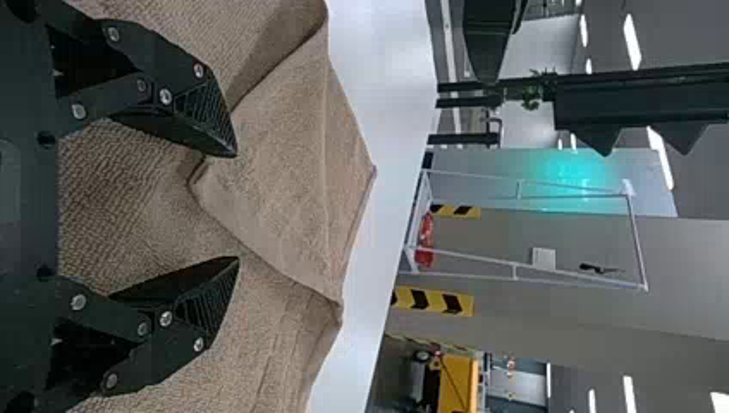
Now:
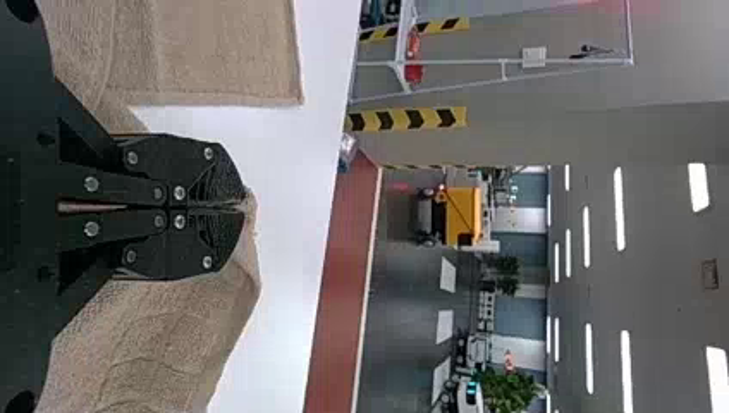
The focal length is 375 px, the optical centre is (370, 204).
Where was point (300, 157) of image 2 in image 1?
out of view
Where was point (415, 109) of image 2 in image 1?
[421, 289]
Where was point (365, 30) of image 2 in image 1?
hidden
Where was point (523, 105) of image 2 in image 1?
[533, 307]
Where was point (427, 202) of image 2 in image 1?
[420, 366]
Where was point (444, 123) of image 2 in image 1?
[450, 309]
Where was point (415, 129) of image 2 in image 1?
[419, 310]
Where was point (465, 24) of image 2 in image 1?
[476, 214]
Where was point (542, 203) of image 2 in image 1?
[541, 371]
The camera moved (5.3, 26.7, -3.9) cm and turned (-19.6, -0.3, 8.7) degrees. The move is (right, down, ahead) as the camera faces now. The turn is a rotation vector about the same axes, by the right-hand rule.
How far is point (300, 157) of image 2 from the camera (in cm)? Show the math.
Same point in image 1: out of view, so can't triangulate
Depth ≈ 44.5 cm
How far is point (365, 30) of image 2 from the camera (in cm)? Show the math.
Same point in image 1: hidden, so can't triangulate
Depth ≈ 252.9 cm
